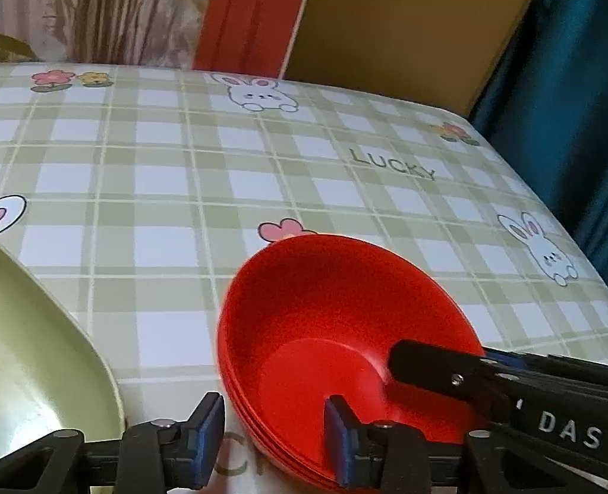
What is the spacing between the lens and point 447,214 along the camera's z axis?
37.8 centimetres

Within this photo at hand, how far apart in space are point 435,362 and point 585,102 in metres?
0.53

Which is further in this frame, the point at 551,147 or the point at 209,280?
the point at 551,147

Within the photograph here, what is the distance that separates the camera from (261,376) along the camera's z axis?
18.1 cm

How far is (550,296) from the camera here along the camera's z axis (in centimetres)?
34.9

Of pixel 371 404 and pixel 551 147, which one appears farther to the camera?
pixel 551 147

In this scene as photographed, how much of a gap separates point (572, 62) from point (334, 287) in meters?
0.54

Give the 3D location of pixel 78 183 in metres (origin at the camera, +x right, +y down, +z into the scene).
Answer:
(-0.145, -0.045, 0.263)

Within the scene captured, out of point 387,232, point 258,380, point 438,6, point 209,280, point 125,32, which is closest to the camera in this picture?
point 258,380

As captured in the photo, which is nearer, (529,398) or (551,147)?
(529,398)

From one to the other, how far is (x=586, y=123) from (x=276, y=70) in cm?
42.4

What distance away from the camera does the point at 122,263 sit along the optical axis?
0.755 feet

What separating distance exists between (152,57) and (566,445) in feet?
1.73

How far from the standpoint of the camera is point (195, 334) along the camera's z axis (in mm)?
215

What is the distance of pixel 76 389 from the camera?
0.14m

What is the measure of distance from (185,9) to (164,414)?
0.43 metres

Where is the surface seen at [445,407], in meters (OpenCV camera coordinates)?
(0.063, 0.069, 0.180)

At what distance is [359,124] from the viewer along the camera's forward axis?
45.3 cm

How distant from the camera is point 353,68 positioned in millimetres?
567

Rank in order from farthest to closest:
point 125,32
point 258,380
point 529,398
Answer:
point 125,32, point 258,380, point 529,398

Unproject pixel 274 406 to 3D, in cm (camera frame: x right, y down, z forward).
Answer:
(-1.2, 6.6, 17.6)

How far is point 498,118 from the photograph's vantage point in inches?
24.62

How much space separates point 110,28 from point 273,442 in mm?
481
